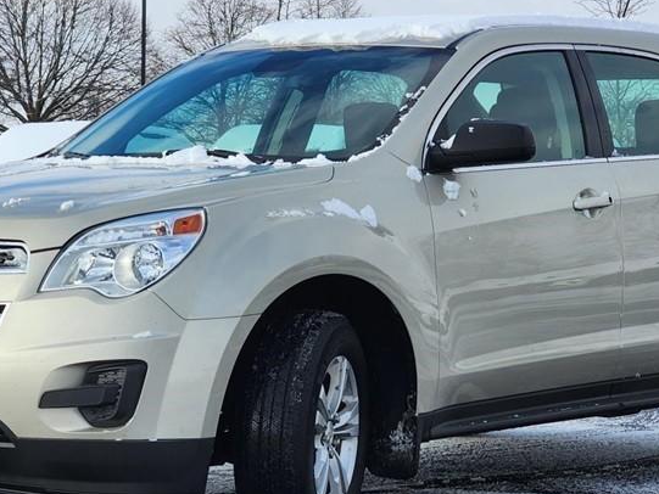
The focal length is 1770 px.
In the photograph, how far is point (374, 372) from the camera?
6053 mm

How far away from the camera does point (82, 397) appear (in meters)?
5.20

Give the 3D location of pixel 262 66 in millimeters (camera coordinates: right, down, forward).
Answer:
(-257, -694, 6821)

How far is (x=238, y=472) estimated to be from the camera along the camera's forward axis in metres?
5.44

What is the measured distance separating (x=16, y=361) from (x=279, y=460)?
85 cm

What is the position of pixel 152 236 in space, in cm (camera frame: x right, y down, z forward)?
(-53, -3, 530)

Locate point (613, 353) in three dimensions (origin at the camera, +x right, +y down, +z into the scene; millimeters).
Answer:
(1087, 408, 6784)

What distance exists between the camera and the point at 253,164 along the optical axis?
233 inches

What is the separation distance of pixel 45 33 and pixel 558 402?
187ft

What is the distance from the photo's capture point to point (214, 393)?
5.30 m

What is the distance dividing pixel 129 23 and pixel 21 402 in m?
58.8

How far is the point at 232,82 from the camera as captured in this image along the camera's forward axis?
677 centimetres

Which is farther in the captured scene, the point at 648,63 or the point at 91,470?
the point at 648,63

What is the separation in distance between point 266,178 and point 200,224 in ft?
1.26

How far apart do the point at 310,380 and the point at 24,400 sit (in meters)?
0.87

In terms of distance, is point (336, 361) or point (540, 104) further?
point (540, 104)

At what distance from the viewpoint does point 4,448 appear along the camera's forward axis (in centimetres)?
528

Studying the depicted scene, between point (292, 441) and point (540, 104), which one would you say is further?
point (540, 104)

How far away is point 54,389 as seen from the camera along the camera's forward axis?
520 cm

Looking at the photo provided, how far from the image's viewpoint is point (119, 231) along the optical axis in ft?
17.4

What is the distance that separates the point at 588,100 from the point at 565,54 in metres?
0.20
